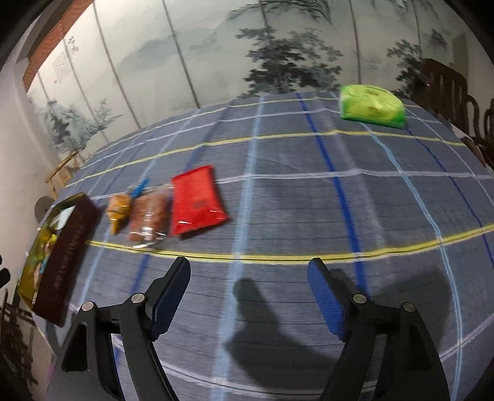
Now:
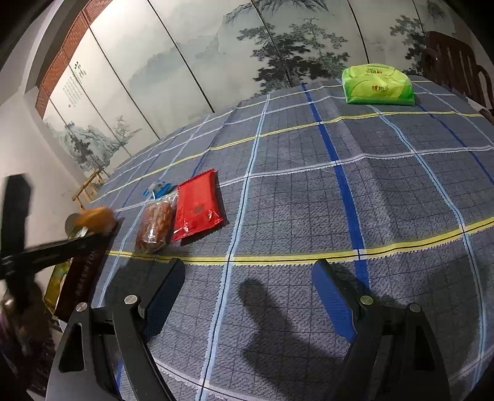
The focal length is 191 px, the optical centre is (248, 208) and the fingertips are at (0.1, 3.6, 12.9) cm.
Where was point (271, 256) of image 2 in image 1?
[280, 255]
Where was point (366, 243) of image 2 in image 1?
[362, 247]
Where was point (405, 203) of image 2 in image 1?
[393, 216]
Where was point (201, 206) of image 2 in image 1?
[202, 202]
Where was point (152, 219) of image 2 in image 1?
[147, 210]
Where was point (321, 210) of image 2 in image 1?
[323, 216]
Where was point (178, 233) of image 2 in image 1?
[177, 227]
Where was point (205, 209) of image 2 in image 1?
[207, 205]
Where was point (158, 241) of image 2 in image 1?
[154, 234]
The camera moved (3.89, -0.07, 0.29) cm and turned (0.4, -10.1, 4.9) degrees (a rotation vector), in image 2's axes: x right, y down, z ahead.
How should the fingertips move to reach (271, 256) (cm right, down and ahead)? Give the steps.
Same point in image 1: (280, 255)
Lens distortion: small
With the camera's turn undone = (280, 255) rotated by (-0.4, 10.1, -4.9) degrees = (320, 254)
Parallax in x = 320 - 271 = 49 px
Pixels from centre = 320 - 248 = 72 px
Depth = (focal length × move right - pixels from centre × move ahead) / parallax = (191 × 3.89 - 72 × 0.29) / 49 = (742.99 - 20.88) / 49 = 722.11 / 49 = 14.7 cm
Right of the camera ≈ 1.9 cm
Down from the camera ≈ 3.8 cm
From the fingertips = (right, down, depth) - fingertips = (1.9, 3.8, 14.7) - (0.1, 3.6, 12.9) = (1.8, 0.2, 1.8) cm
Between the fingers? no
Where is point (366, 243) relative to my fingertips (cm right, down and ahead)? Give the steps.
Same point in image 1: (362, 247)
Lens distortion: too large to triangulate
Depth by eye ≈ 11.8 cm
Right of the camera ≈ 8.6 cm
Down from the camera ≈ 2.5 cm
From the fingertips = (right, down, depth) - fingertips = (8.6, 2.5, 11.8) - (0.1, 3.6, 12.9) = (8.5, -1.1, -1.1) cm
Between the fingers? no
